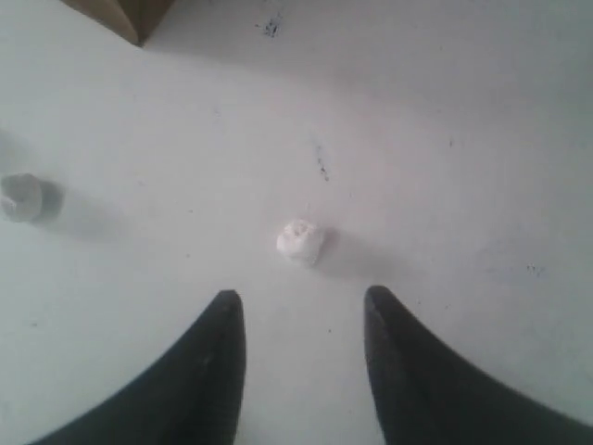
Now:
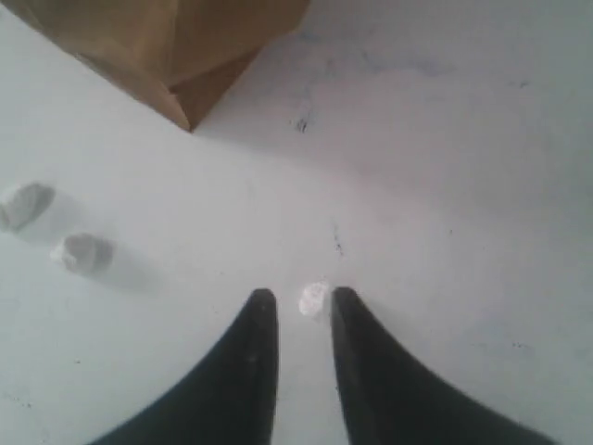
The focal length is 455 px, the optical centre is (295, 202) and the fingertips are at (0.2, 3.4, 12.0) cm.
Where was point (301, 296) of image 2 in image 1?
[282, 233]
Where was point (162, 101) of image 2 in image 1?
[107, 9]
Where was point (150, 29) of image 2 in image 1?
out of view
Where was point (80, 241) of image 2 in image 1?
[20, 183]
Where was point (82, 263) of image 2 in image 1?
[23, 208]
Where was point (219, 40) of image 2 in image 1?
out of view
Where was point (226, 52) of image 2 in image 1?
out of view
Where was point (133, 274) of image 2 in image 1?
[88, 220]
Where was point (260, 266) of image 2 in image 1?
[233, 202]
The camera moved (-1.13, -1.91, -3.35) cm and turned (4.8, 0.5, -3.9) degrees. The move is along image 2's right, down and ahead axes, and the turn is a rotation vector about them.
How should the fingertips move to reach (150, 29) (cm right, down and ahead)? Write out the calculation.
In image 1: out of view, so can't triangulate
Depth: about 16.4 cm
Right of the camera = (x - centre x) * depth / focal length = (150 - 295) * 16.4 / 455 = -5.2 cm
Down from the camera = (y - centre y) * depth / focal length = (29 - 202) * 16.4 / 455 = -6.2 cm
Offset = (right, down, depth) - fingertips = (-5.2, -6.2, 16.4) - (0.2, 3.4, 12.0) = (-5.4, -9.6, 4.4) cm
Between the fingers? no
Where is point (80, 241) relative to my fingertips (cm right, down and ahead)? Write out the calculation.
In image 1: (20, 183)
Lens distortion: small
Corrected for the turn = (20, 183) rotated by (-4.8, -0.5, 3.9) degrees = (16, 202)
Shift in x = 16 - 80 = -64 px
Pixels from centre = 16 - 295 = -279 px
Depth = (focal length * move right - pixels from centre * move ahead) / shift = (455 * (-1.13) - (-279) * (-3.35)) / (-64) = (-514.15 - 934.65) / (-64) = -1448.8 / (-64) = 22.6 cm
Right of the camera = (x - centre x) * depth / focal length = (80 - 295) * 22.6 / 455 = -10.7 cm
Down from the camera = (y - centre y) * depth / focal length = (241 - 202) * 22.6 / 455 = 1.9 cm
Offset = (right, down, depth) - fingertips = (-10.7, 1.9, 22.6) - (0.2, 3.4, 12.0) = (-10.9, -1.5, 10.6) cm
Between the fingers? no
